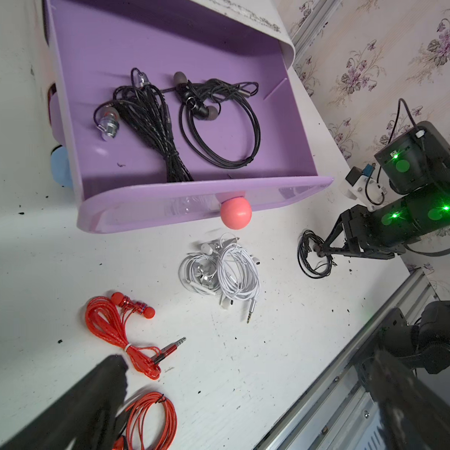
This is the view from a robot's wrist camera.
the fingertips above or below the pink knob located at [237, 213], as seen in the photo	below
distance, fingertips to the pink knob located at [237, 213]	10 cm
